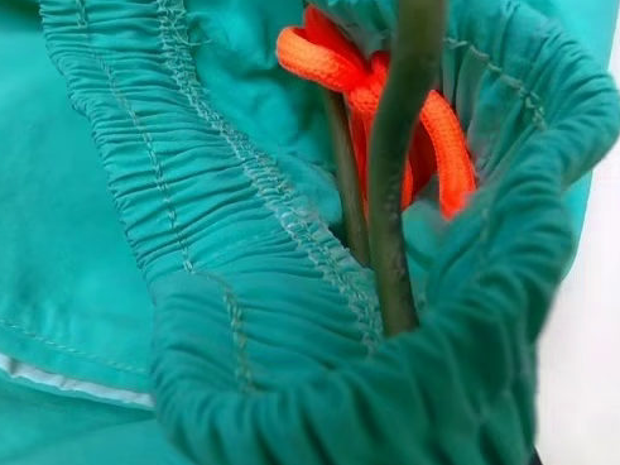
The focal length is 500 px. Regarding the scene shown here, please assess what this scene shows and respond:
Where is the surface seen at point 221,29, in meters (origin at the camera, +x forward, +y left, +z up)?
(0.121, 0.021, 0.049)

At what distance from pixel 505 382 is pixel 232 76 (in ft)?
0.297

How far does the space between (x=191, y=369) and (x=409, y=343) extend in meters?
0.034

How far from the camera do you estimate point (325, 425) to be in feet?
0.195

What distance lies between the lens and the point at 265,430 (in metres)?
0.061

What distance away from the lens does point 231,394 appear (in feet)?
0.230

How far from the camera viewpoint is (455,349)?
6.3 cm

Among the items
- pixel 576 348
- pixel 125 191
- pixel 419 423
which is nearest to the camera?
pixel 419 423

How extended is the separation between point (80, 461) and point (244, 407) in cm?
6.4

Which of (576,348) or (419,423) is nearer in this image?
(419,423)

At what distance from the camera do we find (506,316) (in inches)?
2.61

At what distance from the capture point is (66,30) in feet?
0.376

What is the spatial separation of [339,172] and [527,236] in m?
0.042

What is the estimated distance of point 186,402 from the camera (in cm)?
7.2

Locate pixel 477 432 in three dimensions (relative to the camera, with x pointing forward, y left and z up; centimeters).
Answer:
(6.1, -2.1, -2.5)

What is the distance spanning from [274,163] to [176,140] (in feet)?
0.068

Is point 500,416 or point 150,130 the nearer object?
point 500,416

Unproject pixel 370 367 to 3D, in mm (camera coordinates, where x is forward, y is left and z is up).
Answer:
(64, -8, -17)

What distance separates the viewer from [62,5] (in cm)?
11.4

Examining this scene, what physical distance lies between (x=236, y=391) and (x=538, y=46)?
2.71 inches

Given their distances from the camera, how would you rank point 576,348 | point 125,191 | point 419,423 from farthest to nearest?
point 576,348 > point 125,191 > point 419,423

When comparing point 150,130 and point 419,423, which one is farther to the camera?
point 150,130

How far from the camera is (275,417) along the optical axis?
6.2cm
